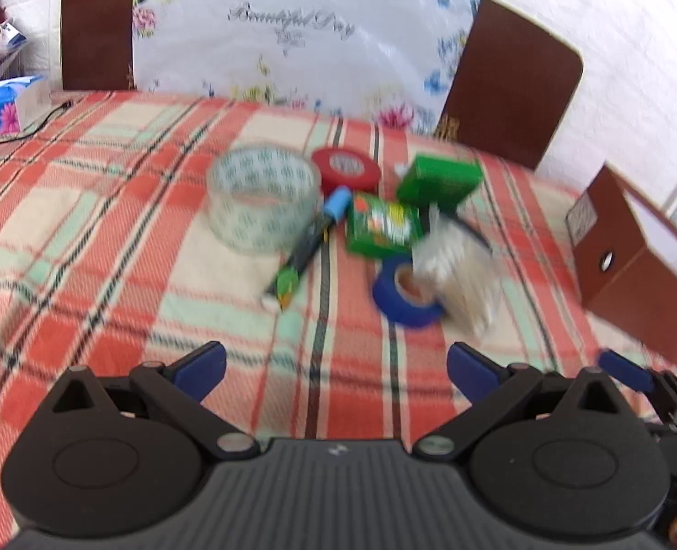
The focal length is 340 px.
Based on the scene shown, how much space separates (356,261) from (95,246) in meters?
0.206

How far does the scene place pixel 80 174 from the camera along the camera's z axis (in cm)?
25.3

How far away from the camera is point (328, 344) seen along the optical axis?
0.691 ft

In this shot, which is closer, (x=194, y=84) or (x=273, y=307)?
(x=273, y=307)

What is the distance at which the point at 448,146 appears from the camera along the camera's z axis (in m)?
0.447

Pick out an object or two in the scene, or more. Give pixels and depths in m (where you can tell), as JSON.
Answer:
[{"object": "blue cap", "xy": [337, 202], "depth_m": 0.280}, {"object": "blue tape roll", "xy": [406, 293], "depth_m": 0.231}, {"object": "clear tape roll", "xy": [263, 198]}, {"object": "tissue pack", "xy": [11, 103]}, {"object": "open brown box", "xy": [637, 264]}, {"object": "red tape roll", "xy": [345, 168], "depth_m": 0.317}]

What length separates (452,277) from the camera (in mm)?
226

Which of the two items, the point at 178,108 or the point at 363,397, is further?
the point at 178,108

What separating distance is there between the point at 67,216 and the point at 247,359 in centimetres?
20.5

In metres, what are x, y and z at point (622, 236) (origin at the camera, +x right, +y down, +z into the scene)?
(0.292, -0.037, 0.258)

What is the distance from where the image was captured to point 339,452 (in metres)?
0.059

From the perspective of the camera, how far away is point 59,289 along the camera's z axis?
18.2 cm

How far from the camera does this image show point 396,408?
0.192m

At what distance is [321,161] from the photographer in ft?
1.035

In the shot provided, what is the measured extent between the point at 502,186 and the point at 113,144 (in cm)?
47.9

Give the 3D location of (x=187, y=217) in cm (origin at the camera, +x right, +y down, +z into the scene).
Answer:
(-12.2, -4.6, 25.4)

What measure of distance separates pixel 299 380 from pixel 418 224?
0.166 m
